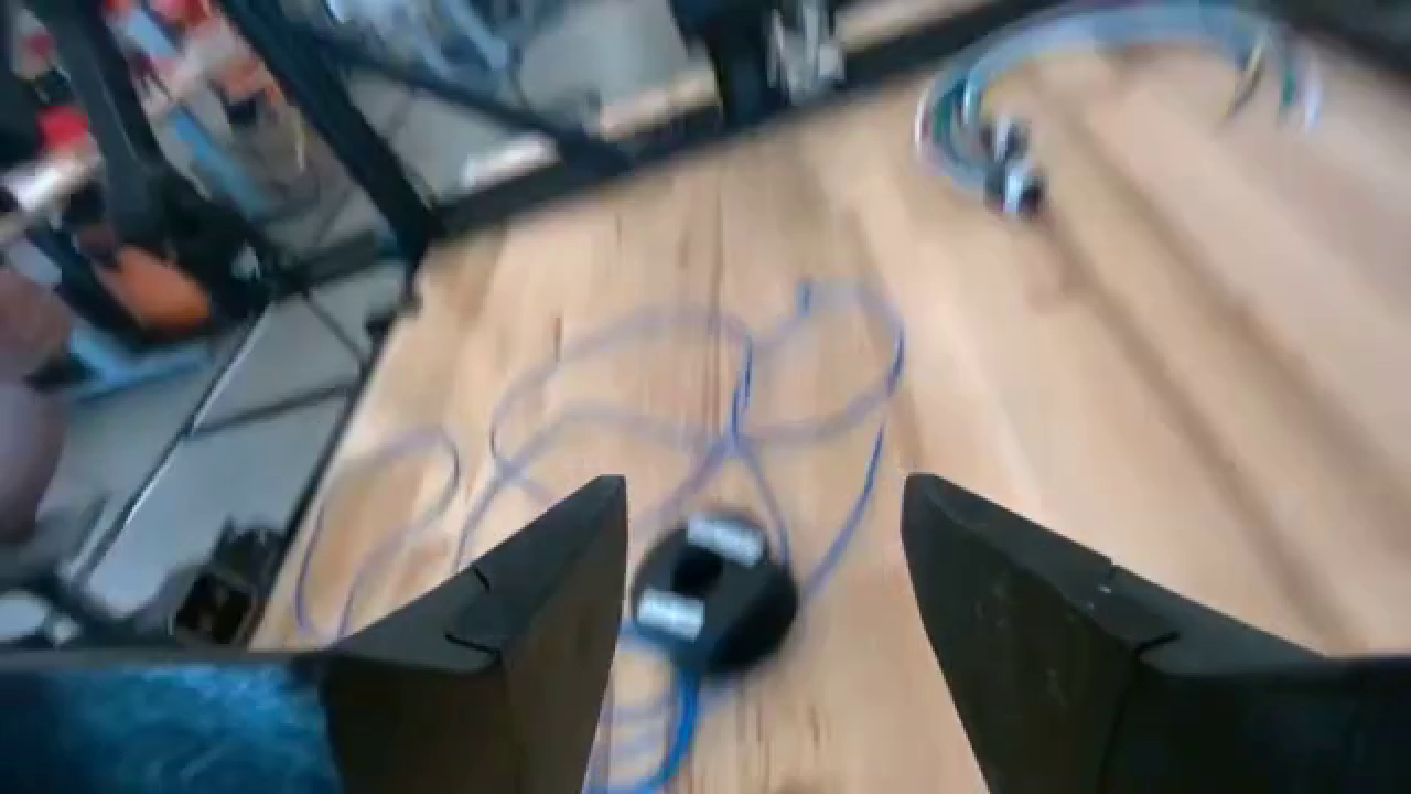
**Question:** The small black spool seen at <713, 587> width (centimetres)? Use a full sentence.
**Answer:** A grasp on the small black spool seen at <713, 587> requires a jaw opening of about 6.3 centimeters.

